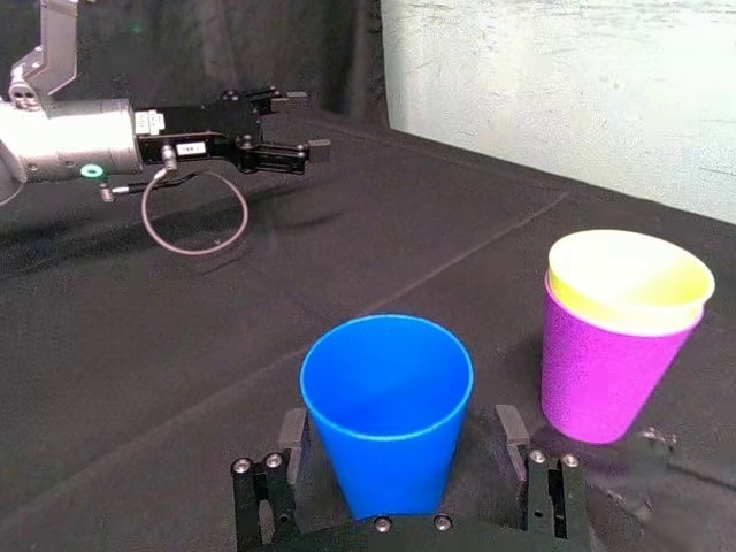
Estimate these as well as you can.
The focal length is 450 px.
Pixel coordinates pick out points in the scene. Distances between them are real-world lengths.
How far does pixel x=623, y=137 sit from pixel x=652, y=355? ~63.7 cm
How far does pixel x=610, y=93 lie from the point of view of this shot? ~68.8 cm
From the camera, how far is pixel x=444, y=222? ~43.8 cm
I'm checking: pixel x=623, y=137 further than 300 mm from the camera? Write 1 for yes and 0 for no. 1
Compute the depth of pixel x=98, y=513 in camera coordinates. ~21.3 cm
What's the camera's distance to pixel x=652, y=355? ~18.1 cm
